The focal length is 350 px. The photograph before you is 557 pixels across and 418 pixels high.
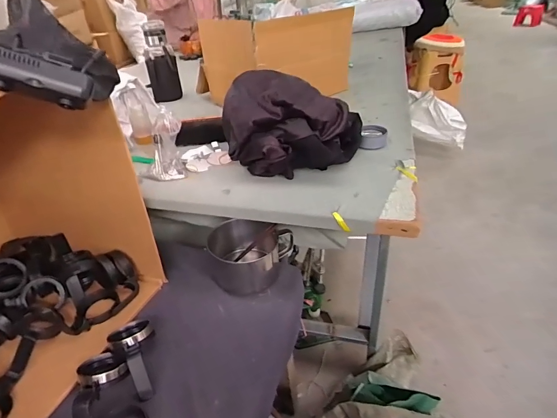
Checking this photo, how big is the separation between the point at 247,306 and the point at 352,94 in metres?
0.687

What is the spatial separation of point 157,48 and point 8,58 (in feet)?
2.442

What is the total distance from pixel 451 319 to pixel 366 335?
1.508 ft

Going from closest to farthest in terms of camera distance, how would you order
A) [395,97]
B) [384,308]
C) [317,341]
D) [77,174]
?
[77,174] < [395,97] < [317,341] < [384,308]

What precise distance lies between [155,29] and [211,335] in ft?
2.844

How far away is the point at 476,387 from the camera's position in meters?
1.005

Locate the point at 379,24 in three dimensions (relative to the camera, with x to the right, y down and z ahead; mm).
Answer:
(492, -895, 1702)

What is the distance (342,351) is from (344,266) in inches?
10.45

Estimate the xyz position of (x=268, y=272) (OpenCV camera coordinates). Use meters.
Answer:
(-0.019, 0.125, 0.689)

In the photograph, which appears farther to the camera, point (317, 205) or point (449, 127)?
point (449, 127)

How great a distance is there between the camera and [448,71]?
2.245 meters

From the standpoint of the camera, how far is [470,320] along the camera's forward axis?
1.193 metres

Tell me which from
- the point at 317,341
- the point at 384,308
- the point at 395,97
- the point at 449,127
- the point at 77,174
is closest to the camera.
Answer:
the point at 77,174

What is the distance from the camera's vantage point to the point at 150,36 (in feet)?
3.326

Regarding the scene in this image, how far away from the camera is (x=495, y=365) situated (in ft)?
3.247

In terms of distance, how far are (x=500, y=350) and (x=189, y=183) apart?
1153 mm

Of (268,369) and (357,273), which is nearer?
(268,369)

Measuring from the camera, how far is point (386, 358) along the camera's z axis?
0.948m

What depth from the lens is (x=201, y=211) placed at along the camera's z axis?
2.092 feet

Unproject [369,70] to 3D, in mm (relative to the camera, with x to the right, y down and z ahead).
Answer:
(299, -454, 1148)

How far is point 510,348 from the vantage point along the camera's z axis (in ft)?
3.734

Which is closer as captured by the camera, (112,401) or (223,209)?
(112,401)

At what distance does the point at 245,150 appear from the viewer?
25.06 inches
